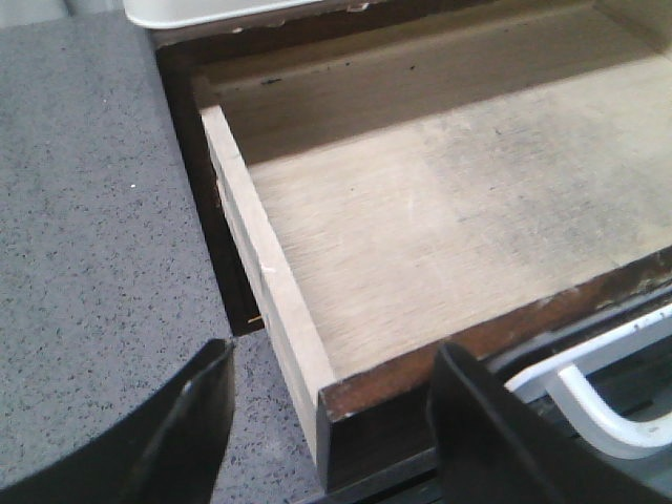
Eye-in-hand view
Looking at this photo, what's the depth of the spot at (172, 284)? Reply in plain English.

It's roughly 37.6 centimeters from the lens.

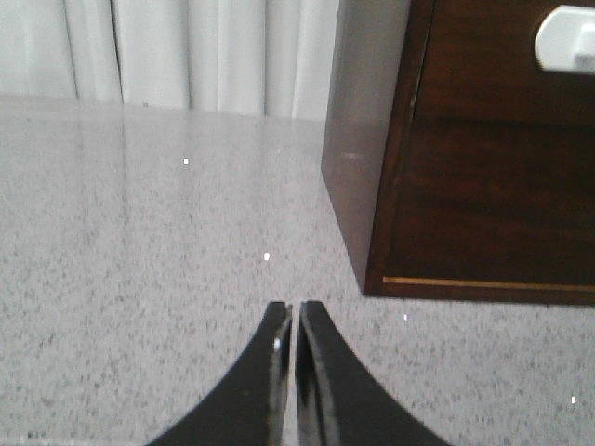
Looking at this photo, what's the depth of the spot at (450, 98)? Reply in plain English.

It's roughly 24.7 centimeters from the lens.

